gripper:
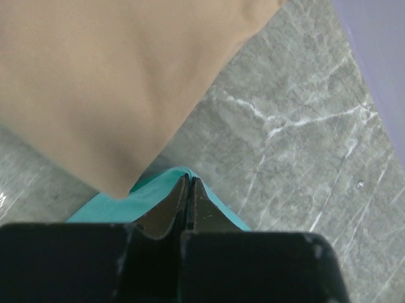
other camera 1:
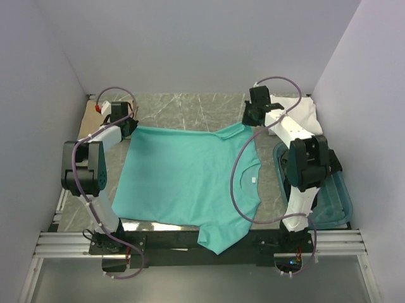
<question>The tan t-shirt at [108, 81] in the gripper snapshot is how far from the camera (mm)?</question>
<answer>142</answer>
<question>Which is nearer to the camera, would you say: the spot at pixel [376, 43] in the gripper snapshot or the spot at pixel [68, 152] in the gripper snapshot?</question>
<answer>spot at pixel [68, 152] in the gripper snapshot</answer>
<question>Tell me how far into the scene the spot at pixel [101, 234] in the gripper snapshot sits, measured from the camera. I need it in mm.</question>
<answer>33</answer>
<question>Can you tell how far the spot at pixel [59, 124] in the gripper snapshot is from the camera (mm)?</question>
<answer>134</answer>
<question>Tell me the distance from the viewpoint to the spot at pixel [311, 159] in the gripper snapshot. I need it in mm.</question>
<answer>291</answer>
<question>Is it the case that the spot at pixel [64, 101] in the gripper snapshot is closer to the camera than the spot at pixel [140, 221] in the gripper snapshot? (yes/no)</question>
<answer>No.</answer>
